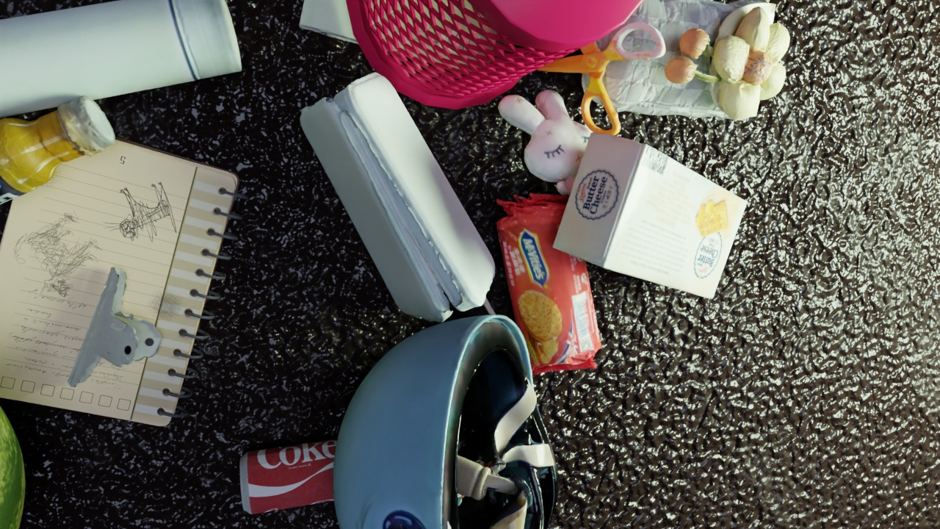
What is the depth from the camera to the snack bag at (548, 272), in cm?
63.1
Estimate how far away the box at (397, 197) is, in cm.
56.9
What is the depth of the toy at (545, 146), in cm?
60.0
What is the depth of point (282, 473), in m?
0.577
